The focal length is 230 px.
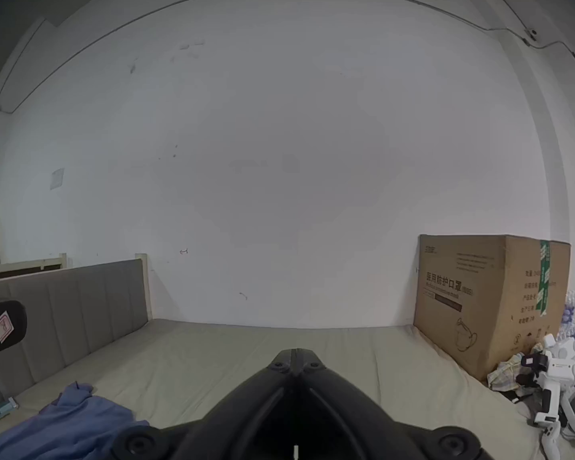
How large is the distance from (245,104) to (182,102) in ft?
1.36

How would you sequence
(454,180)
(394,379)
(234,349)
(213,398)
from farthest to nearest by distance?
(454,180) > (234,349) > (394,379) > (213,398)

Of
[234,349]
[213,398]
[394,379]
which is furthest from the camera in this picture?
[234,349]

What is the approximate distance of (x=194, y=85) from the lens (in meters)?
1.18

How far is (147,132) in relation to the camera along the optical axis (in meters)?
1.19

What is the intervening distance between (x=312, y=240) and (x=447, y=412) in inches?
35.53

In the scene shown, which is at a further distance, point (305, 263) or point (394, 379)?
point (305, 263)

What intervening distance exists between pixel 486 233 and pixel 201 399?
160.7cm

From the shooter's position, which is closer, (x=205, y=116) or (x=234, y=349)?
(x=234, y=349)

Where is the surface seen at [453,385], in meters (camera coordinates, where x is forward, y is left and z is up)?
(0.464, -0.523, -0.471)

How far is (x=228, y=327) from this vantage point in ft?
3.50

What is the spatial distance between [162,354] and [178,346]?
0.09 meters

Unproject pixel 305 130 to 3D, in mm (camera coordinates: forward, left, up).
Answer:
(1122, -88, 525)

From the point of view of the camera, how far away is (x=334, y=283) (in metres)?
1.09

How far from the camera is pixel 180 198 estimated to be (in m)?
1.16

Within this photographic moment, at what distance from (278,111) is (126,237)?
113.9 centimetres

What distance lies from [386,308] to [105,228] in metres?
1.77

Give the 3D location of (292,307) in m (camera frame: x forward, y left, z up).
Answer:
(1.093, -0.024, -0.388)

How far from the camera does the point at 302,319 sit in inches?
42.79

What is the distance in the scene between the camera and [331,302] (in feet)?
3.55

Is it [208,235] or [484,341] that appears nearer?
[484,341]

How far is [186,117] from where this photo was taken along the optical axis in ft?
3.85

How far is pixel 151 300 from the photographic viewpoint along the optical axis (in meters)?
1.14
